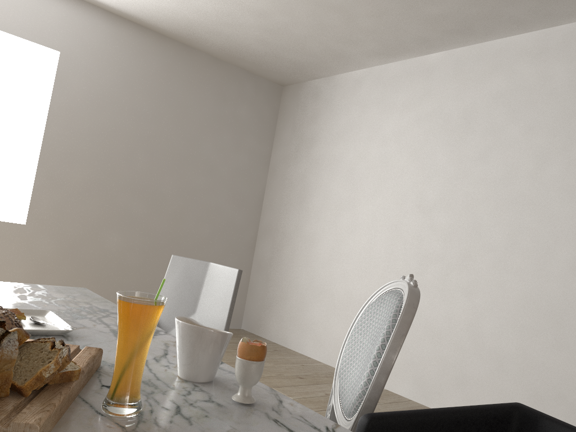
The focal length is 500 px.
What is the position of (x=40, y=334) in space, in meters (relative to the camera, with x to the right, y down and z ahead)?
(-0.51, 0.25, 1.04)

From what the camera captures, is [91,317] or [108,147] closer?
[91,317]

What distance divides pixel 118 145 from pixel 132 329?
347 cm

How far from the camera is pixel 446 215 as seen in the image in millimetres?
3257

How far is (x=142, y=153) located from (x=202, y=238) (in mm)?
908

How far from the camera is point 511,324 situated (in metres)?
2.82

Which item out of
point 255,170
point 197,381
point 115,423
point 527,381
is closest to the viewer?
point 115,423

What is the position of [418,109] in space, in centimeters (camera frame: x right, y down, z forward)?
(94, -76, 358)

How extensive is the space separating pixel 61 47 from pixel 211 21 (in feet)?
3.57

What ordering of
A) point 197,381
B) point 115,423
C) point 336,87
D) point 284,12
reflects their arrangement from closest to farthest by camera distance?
1. point 115,423
2. point 197,381
3. point 284,12
4. point 336,87

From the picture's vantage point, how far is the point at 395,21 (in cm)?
319

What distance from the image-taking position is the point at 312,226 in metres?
4.22

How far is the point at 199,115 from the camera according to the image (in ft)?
14.2

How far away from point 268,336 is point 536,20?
313 centimetres

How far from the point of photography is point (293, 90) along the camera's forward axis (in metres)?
4.74

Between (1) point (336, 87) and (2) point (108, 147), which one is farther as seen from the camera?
(1) point (336, 87)

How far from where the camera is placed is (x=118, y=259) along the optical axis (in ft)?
13.0

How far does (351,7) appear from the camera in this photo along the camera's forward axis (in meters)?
3.10

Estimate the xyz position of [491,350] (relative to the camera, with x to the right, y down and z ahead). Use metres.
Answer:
(1.18, 0.78, 2.88)

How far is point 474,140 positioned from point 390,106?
802 mm

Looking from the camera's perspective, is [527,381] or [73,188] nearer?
[527,381]

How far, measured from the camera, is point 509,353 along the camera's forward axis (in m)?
2.81

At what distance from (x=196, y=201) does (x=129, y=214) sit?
0.60 metres
